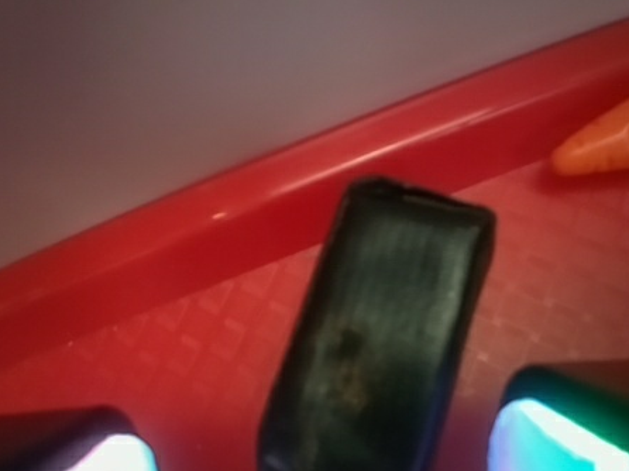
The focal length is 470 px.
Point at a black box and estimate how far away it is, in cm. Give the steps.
Location: (380, 356)
Edge pixels: (294, 334), (455, 380)
Size in the image = √((455 − 294)² + (380 − 334)²) = 167 px
Actual size ≈ 2.3 cm
Depth = focal length × actual size / size in the image = 470 × 2.3 / 167 = 6.5 cm
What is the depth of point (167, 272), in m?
0.108
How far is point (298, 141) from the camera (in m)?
0.105
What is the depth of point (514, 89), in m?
0.100
